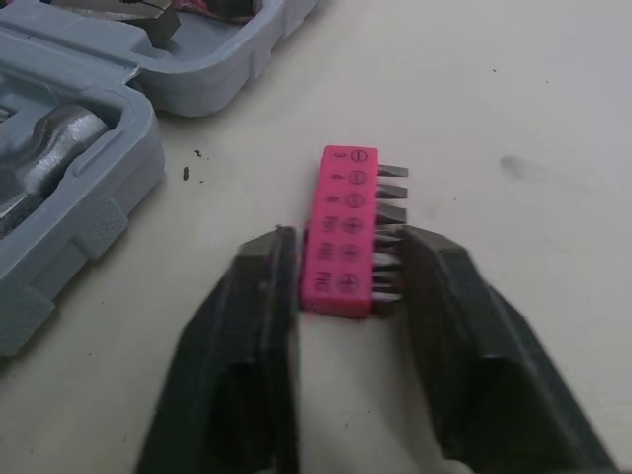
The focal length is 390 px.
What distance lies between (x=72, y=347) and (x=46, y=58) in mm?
84

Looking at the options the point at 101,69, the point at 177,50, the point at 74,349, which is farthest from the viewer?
the point at 177,50

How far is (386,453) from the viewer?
0.258 feet

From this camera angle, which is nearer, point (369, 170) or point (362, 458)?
point (362, 458)

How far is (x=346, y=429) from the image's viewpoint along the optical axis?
0.266 feet

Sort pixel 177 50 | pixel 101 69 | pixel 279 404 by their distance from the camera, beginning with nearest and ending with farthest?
pixel 279 404
pixel 101 69
pixel 177 50

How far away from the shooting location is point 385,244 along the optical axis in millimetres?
94

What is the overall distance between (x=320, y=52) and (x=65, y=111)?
93 mm

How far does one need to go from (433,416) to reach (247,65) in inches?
4.28

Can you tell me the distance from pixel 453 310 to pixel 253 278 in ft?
0.114

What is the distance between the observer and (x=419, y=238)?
83 millimetres

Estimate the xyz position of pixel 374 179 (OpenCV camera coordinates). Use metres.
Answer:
(0.015, -0.015, 0.098)

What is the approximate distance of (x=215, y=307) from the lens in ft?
0.216

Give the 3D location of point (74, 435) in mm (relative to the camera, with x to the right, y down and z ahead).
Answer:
(-49, 41, 78)

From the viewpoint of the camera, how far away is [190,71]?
0.105 m

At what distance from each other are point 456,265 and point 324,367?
39 millimetres

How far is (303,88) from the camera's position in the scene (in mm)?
138

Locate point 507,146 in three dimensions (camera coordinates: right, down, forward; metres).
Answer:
(0.063, -0.030, 0.126)

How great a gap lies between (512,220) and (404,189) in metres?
0.032

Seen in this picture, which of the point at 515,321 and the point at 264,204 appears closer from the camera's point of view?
the point at 515,321

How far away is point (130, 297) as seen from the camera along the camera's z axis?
9.4 centimetres

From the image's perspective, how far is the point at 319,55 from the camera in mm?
149
